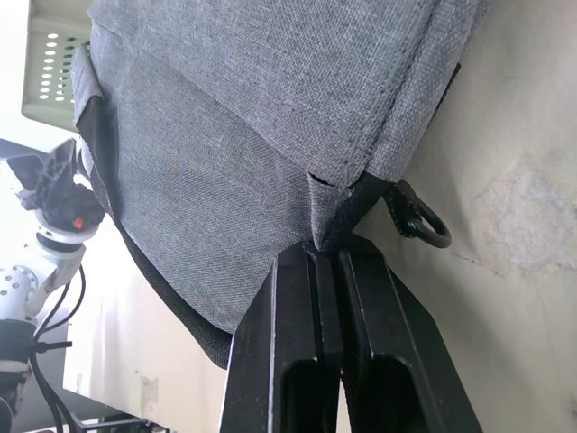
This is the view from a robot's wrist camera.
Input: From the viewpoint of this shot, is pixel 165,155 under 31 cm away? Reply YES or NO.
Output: YES
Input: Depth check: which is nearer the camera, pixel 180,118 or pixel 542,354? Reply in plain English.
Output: In the depth comparison of pixel 180,118 and pixel 542,354, the closer one is pixel 542,354.
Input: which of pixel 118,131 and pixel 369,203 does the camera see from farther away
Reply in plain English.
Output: Of pixel 118,131 and pixel 369,203, the one with the larger depth is pixel 118,131.
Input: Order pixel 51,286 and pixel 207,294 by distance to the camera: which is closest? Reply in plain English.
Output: Between pixel 51,286 and pixel 207,294, the lens is nearest to pixel 207,294.
